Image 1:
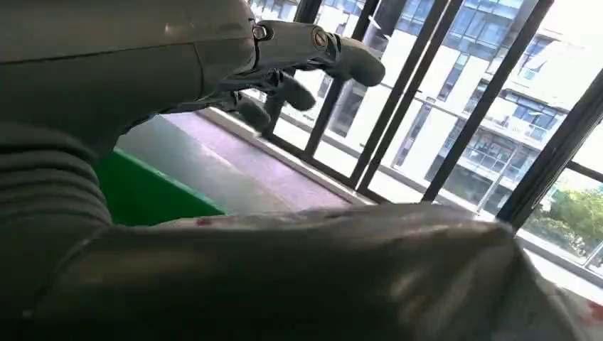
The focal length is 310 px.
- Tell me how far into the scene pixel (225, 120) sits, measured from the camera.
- about 338.4 centimeters
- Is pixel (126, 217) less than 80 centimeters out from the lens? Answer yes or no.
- yes
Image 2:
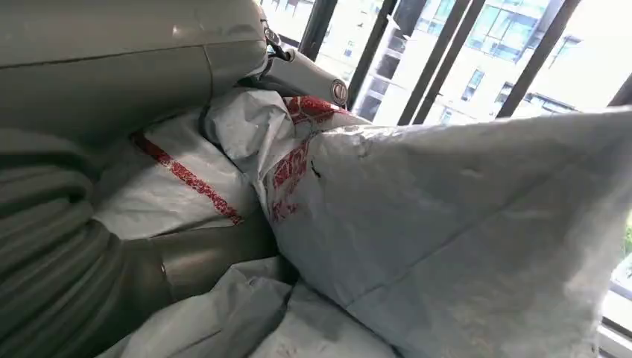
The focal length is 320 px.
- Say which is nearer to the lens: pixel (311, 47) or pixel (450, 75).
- pixel (450, 75)
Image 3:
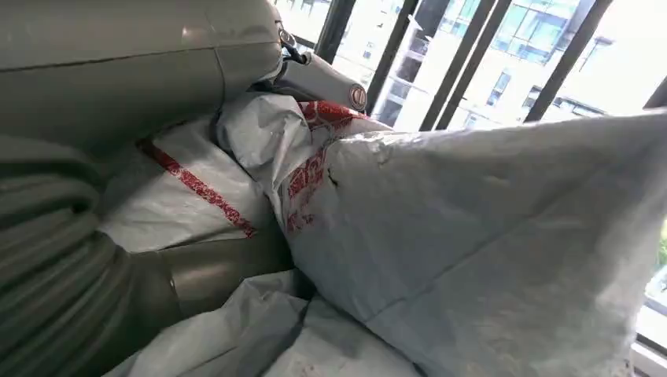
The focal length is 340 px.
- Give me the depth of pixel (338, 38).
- about 321.8 centimeters
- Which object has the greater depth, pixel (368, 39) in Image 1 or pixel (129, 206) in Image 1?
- pixel (368, 39) in Image 1
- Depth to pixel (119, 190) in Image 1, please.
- about 47.6 centimeters
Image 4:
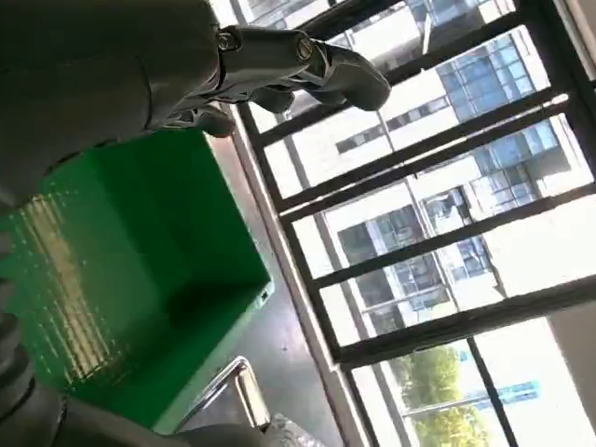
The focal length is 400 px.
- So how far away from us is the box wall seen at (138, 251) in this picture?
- about 51.5 centimeters
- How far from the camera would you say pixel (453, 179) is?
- about 308.0 centimeters
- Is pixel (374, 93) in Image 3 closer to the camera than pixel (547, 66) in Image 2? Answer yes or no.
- no
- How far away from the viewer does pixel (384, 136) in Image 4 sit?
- about 318.6 centimeters
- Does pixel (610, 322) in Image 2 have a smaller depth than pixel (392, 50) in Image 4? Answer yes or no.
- yes
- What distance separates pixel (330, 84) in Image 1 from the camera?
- about 317.5 centimeters
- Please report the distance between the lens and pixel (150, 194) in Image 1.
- about 46.7 centimeters
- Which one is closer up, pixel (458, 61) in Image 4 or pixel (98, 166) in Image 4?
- pixel (98, 166) in Image 4
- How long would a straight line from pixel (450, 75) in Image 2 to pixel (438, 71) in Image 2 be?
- about 10.7 centimeters
